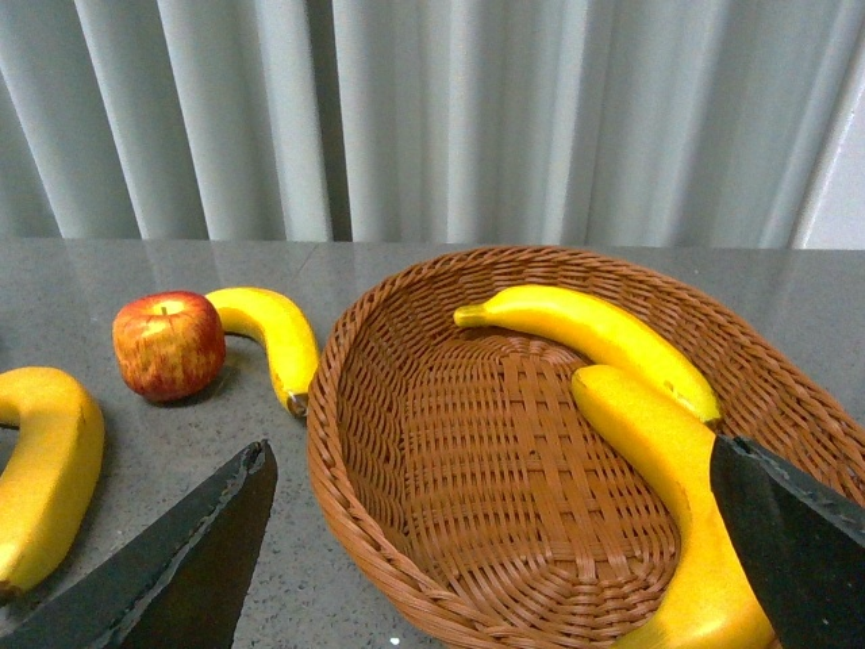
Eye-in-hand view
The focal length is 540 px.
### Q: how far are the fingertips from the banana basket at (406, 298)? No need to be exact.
29cm

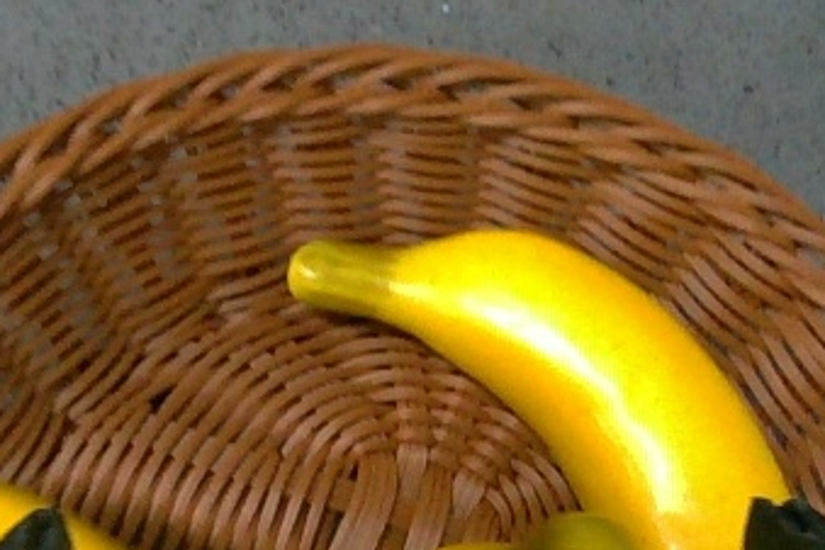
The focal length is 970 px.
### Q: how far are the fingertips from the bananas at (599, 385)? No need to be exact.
12cm

